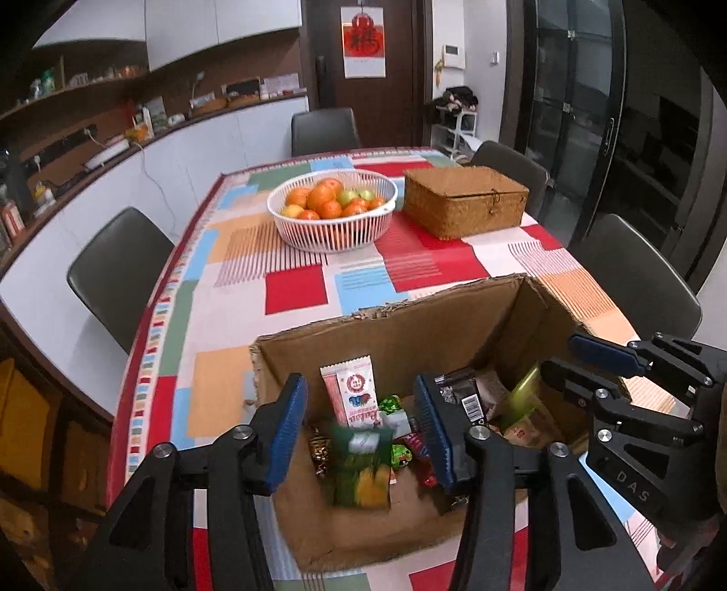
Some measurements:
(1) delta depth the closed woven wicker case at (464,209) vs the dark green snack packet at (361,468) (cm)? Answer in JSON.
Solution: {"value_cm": 26.6}
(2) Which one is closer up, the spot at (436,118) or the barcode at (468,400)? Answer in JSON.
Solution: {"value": "barcode at (468,400)"}
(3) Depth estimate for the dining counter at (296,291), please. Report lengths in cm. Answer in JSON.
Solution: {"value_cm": 42.5}
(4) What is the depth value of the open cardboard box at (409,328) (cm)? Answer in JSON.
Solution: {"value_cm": 20.6}
